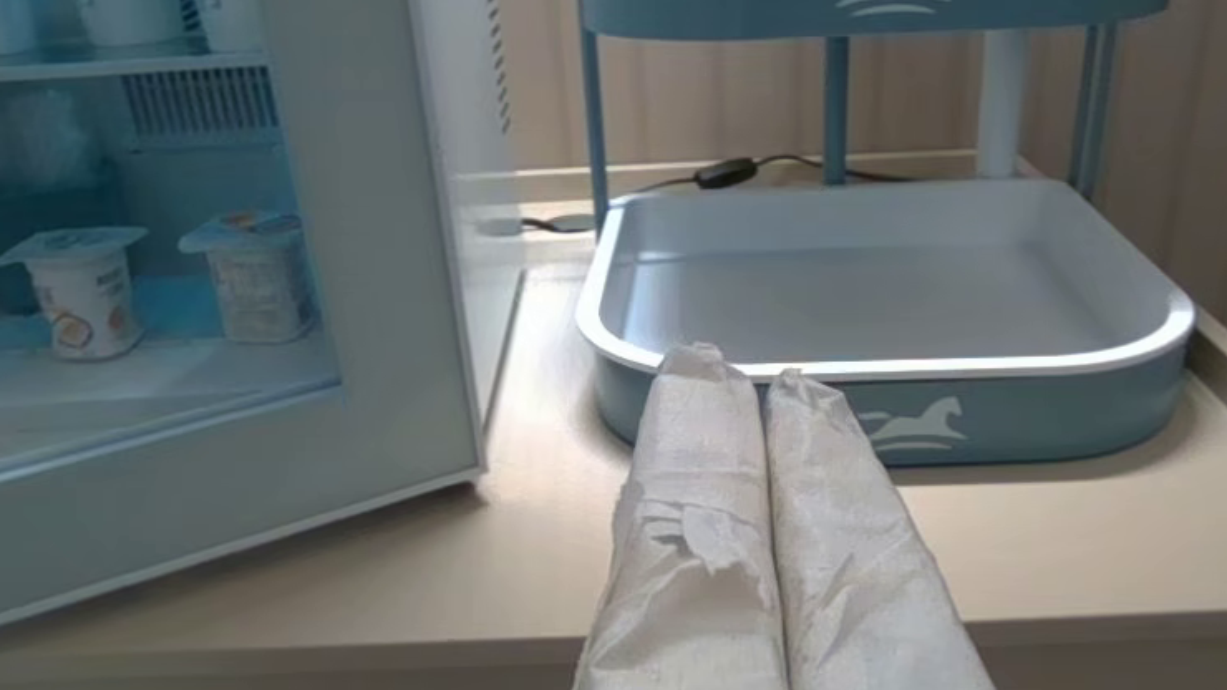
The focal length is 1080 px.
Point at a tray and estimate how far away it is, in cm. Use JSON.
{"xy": [959, 297], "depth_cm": 75.1}
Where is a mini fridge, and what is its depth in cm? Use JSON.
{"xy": [184, 455], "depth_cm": 49.6}
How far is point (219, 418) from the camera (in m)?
0.50
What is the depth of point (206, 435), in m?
0.50
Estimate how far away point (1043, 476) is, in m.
0.55
